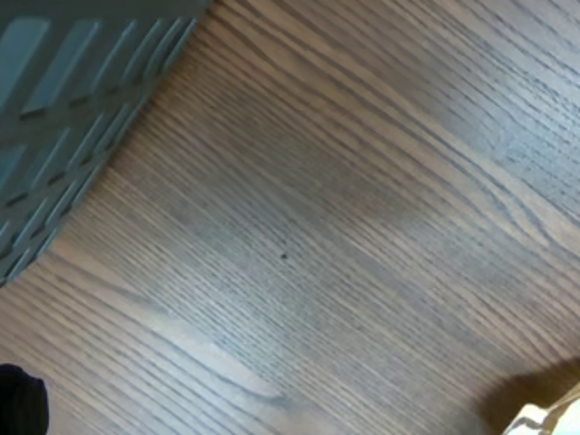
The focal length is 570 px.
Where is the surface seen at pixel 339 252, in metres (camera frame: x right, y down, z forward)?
(0.025, 0.017, 0.282)

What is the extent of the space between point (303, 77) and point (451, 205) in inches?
3.61

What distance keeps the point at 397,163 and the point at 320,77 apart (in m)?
0.05

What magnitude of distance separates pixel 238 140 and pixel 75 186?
78 mm

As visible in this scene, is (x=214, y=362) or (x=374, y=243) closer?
(x=374, y=243)

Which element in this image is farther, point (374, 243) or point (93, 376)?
point (93, 376)

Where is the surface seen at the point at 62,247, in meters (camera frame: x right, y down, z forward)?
(-0.122, 0.016, 0.310)

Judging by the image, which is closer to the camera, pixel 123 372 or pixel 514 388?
pixel 514 388

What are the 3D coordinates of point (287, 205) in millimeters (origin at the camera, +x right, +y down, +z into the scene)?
(-1, -6, 280)

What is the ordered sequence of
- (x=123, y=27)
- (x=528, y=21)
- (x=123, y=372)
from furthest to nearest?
(x=123, y=372) → (x=528, y=21) → (x=123, y=27)

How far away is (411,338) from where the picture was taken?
287mm

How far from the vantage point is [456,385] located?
11.39 inches

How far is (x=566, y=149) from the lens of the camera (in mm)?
249

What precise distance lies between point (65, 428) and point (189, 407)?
82 mm

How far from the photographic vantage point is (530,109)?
24.7 centimetres

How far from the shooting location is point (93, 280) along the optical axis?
0.31 metres

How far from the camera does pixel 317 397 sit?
1.004ft

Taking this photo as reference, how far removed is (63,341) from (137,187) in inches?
4.11

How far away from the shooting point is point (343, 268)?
0.28 metres

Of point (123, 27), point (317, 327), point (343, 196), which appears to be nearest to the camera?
point (123, 27)

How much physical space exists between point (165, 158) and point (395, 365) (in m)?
0.16

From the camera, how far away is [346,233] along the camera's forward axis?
278 millimetres

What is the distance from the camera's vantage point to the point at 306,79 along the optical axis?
26.1 cm
